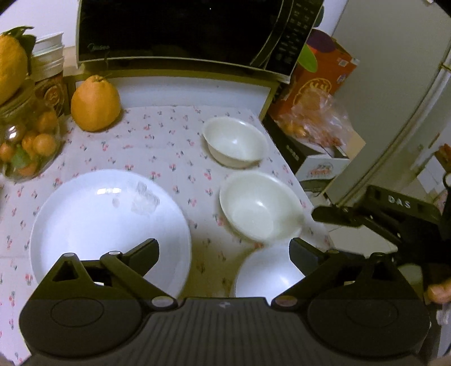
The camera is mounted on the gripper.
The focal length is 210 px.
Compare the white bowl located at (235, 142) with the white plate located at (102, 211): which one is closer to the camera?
The white plate.
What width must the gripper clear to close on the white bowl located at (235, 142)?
10.7 cm.
